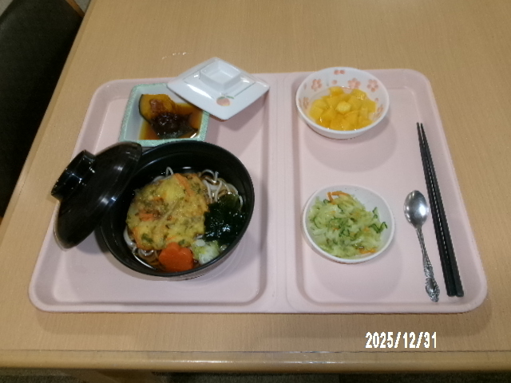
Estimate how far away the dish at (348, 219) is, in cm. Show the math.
Endpoints: (302, 224), (394, 224)
Real size ≈ 9.9 cm
Size in the image = 394 - 302 = 92 px
Focal length ≈ 410 px
Distance = focal length * real size / size in the image = 410 * 9.9 / 92 = 44.1 cm
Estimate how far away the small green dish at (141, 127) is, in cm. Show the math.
Endpoints: (123, 115), (209, 115)
Real size ≈ 11.1 cm
Size in the image = 209 - 123 = 86 px
Distance = focal length * real size / size in the image = 410 * 11.1 / 86 = 52.9 cm
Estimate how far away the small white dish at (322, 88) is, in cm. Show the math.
Endpoints: (295, 101), (389, 101)
Real size ≈ 12.0 cm
Size in the image = 389 - 295 = 94 px
Distance = focal length * real size / size in the image = 410 * 12.0 / 94 = 52.3 cm
